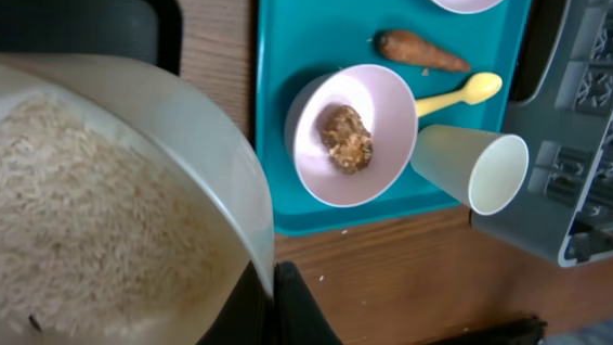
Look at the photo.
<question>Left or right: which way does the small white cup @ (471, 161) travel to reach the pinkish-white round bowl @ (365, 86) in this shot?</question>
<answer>Left.</answer>
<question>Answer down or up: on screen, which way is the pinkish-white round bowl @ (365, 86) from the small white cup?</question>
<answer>Up.</answer>
